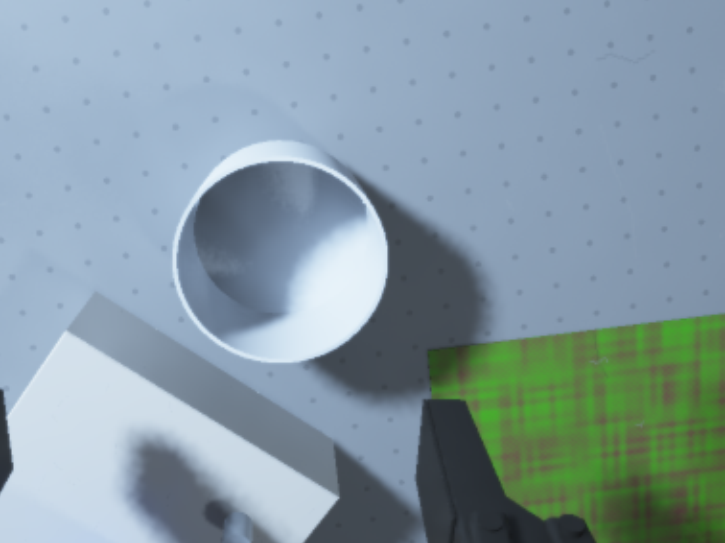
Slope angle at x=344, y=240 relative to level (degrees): 0
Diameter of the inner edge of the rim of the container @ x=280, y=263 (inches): 2
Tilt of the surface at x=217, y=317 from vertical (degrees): 1
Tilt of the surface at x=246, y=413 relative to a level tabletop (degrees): 90
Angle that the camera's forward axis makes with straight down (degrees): 18
